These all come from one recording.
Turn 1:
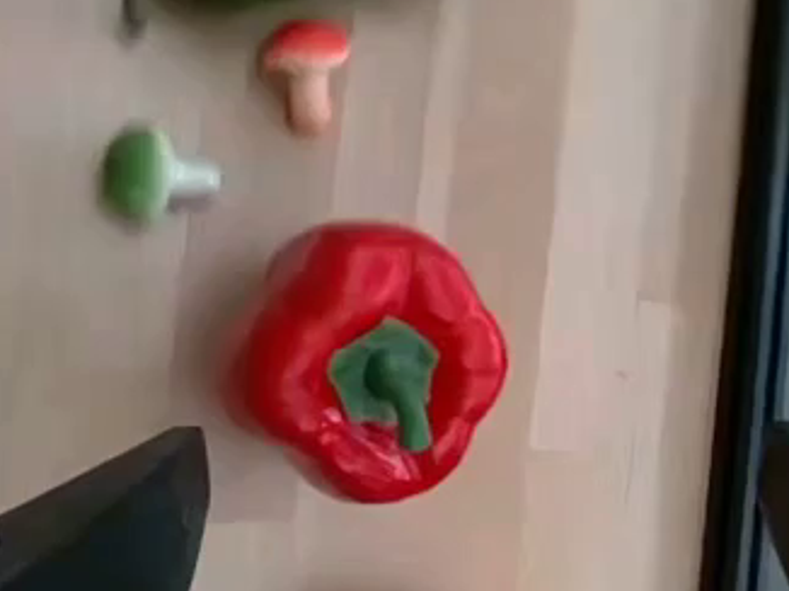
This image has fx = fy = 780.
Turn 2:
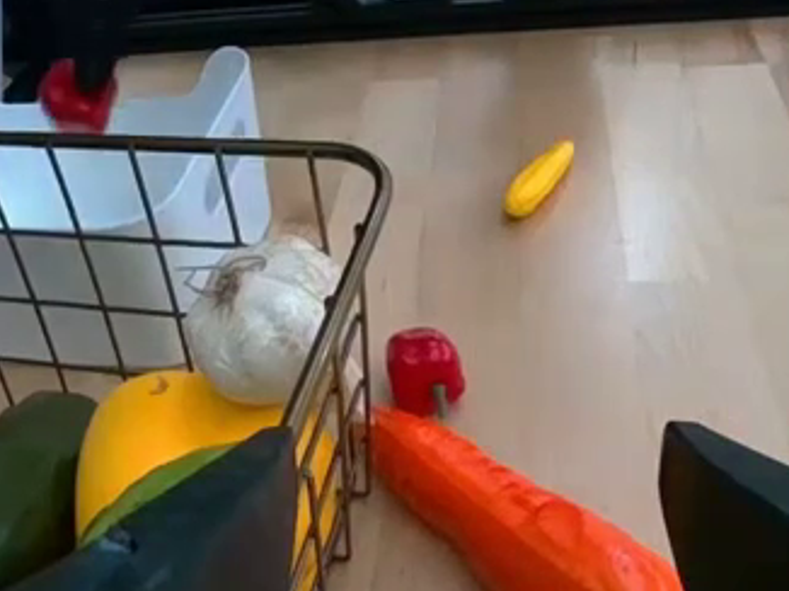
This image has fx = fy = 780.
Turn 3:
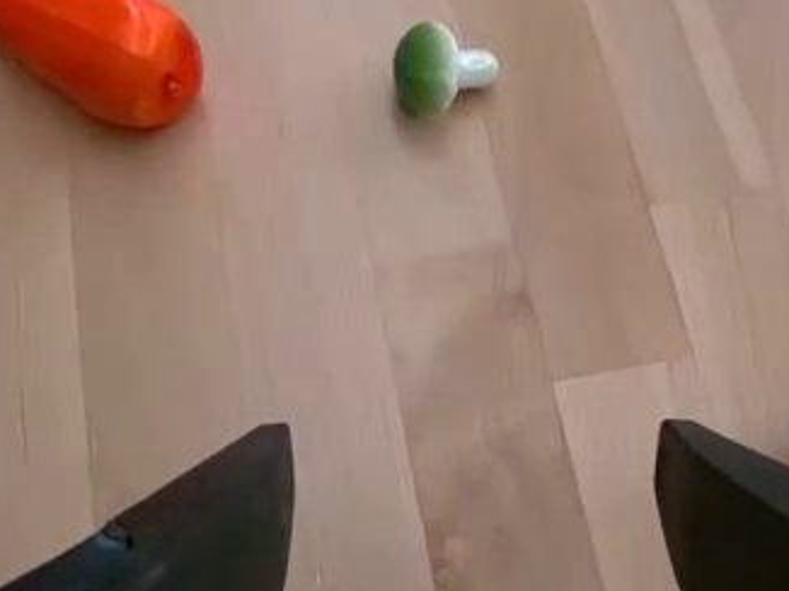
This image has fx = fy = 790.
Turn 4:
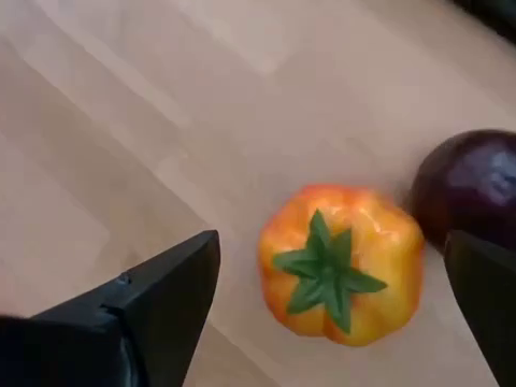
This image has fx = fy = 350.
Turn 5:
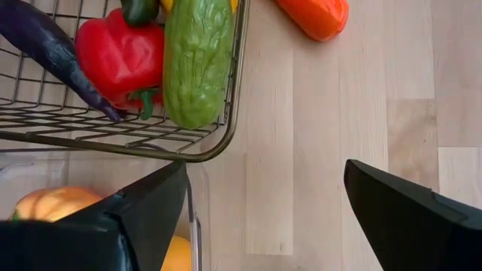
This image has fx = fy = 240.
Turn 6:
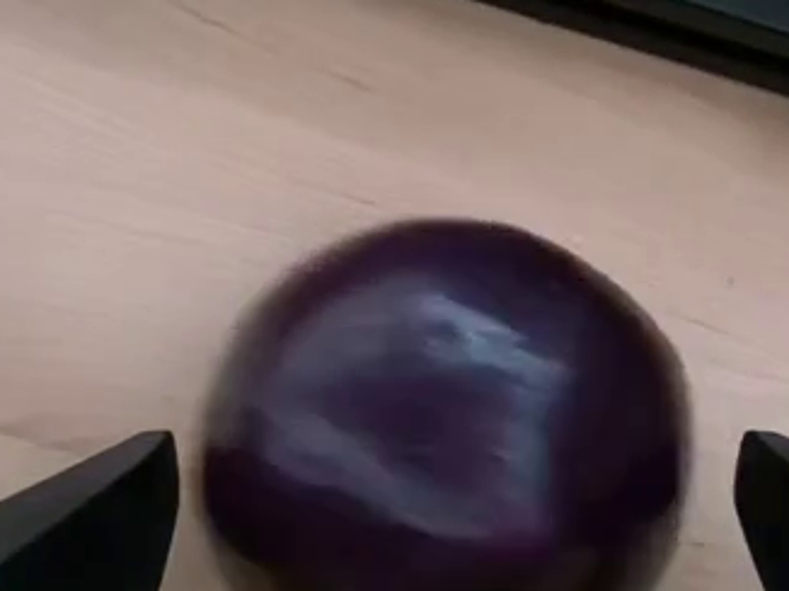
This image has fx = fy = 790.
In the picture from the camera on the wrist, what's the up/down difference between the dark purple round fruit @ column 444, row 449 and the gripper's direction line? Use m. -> Move 0.013 metres up.
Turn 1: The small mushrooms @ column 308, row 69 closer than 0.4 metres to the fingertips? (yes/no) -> yes
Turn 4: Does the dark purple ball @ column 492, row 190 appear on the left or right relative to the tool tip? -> I'd say right.
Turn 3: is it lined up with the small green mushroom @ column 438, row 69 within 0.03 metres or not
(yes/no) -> no
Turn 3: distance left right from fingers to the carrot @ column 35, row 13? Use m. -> Estimate: 0.126 metres left.
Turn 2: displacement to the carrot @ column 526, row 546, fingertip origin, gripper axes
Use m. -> Go 0.029 metres right, 0.083 metres down and 0.100 metres forward.
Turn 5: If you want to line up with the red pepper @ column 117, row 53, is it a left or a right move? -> My answer: left.
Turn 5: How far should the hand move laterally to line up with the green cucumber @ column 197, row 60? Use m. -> About 0.042 metres left, I think.
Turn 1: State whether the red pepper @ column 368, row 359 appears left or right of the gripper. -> Easy: left.
